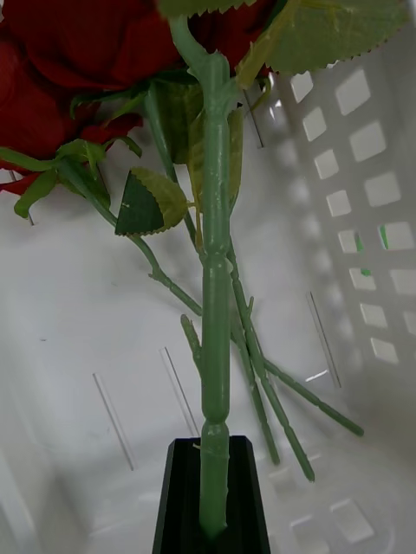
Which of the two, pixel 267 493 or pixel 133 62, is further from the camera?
pixel 267 493

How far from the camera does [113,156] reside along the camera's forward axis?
8.43 inches

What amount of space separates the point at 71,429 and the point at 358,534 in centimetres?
17.9

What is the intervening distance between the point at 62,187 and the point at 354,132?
0.17 meters

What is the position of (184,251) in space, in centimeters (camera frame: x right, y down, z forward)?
(-1.3, -1.8, 22.4)

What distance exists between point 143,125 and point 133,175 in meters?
0.08

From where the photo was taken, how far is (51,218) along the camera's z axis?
8.45 inches

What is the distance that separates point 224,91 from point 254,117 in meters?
0.16

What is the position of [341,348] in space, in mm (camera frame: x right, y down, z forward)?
(97, 49, 239)

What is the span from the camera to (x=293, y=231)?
0.23 metres

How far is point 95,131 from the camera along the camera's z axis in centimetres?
17.3

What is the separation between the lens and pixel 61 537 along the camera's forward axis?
214 millimetres

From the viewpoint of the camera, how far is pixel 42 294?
21.7 cm

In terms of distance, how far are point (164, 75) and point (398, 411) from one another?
0.24m

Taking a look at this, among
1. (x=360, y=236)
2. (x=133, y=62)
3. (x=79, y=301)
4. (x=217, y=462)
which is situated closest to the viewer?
(x=217, y=462)

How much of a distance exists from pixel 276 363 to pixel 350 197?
0.12 meters

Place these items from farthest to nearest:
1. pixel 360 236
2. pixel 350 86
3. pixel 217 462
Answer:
pixel 360 236, pixel 350 86, pixel 217 462

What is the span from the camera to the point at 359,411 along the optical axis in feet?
0.78

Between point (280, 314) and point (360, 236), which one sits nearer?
point (360, 236)

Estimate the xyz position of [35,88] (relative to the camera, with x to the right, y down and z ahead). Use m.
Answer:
(-0.075, -0.085, 0.151)

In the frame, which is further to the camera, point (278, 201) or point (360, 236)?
point (278, 201)

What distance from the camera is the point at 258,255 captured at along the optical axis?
229 mm

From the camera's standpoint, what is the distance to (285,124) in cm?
22.2
